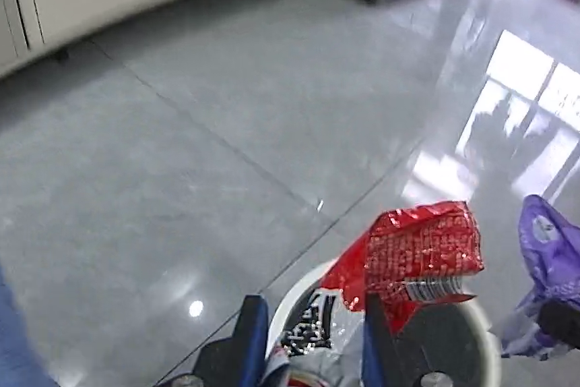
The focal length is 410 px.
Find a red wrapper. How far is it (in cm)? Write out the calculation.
Pixel: (417, 253)
Edge pixels: (381, 215), (422, 305)
Span in the image = sqrt((422 - 381)^2 + (305 - 215)^2) = 99 px
Real span: about 3.2 cm
Distance = focal length * real span / span in the image = 410 * 3.2 / 99 = 13.3 cm
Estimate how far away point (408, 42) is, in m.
1.402
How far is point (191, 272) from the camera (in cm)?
71.2
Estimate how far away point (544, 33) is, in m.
1.815
